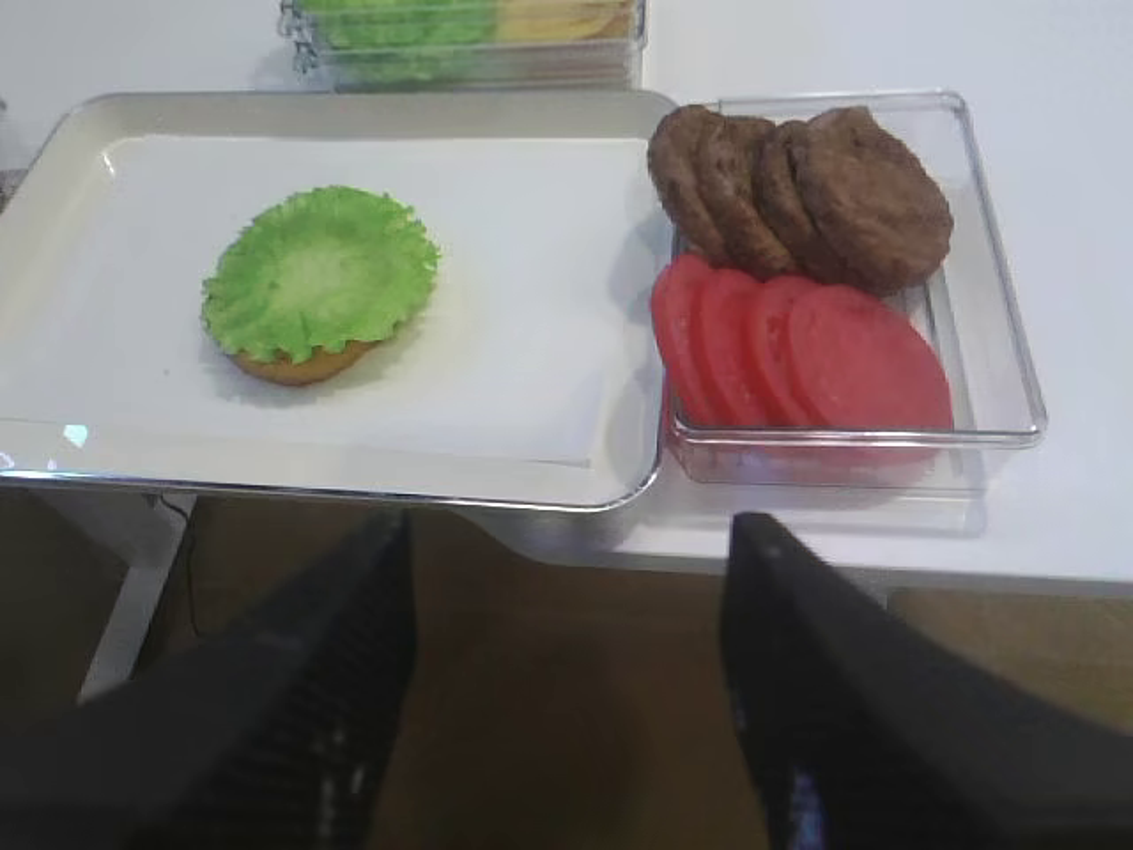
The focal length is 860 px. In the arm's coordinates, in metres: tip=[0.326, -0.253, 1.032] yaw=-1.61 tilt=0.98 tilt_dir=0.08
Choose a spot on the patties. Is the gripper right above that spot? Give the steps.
Patties: pixel (804, 185)
Spot straight below the gripper: (666, 816)
Error right in the image ≈ 0.075 m
Error up in the image ≈ 0.232 m
Image right, in the arm's axes = (cos(yaw), sin(yaw)) = (cos(-1.61), sin(-1.61)) = (-0.039, -0.999)
Image up, in the arm's axes = (-sin(yaw), cos(yaw)) = (0.999, -0.039)
Move = error right × image right + error up × image up = 0.075 × (-0.039, -0.999) + 0.232 × (0.999, -0.039) = (0.229, -0.084) m
Goal = tip + move = (0.326, -0.253) + (0.229, -0.084) = (0.555, -0.337) m
Length of the move = √(0.229² + (-0.084)²) = 0.244 m
Lined up (within 0.02 m)? 0.244 ≥ 0.02, so no
